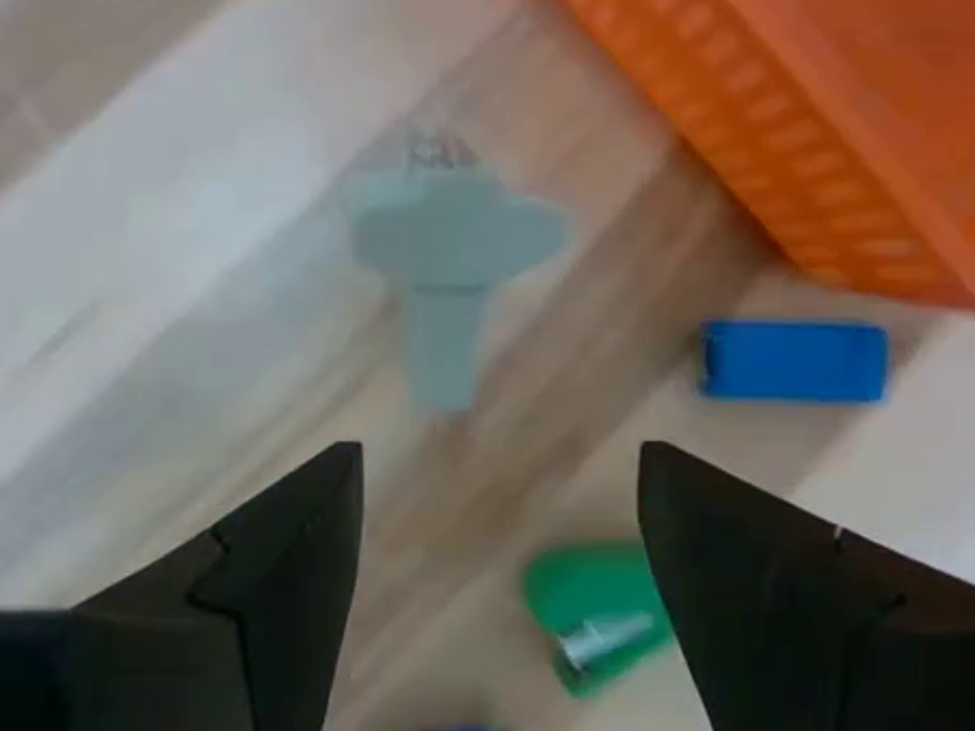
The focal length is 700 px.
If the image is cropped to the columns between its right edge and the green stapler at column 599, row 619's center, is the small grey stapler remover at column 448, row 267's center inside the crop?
No.
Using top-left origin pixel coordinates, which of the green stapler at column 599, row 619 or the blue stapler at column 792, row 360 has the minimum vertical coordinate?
The blue stapler.
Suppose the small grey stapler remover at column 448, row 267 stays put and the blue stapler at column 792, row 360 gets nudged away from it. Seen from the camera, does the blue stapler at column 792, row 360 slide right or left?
Right.
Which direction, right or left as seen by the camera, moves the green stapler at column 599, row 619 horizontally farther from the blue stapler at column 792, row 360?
Left.
